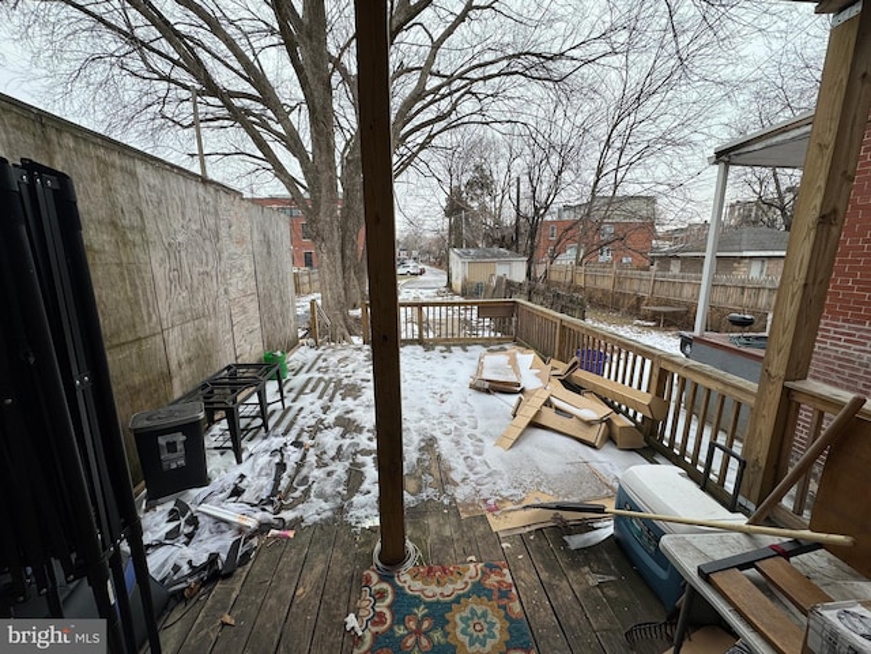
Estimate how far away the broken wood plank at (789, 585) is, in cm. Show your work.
Edges: (756, 566), (830, 600)
True size ≈ 24.6 cm
Apparent size = √((830 - 756)² + (600 - 566)²) = 81 px
Focal length ≈ 350 px
Depth = focal length × true size / apparent size = 350 × 24.6 / 81 = 106.3 cm
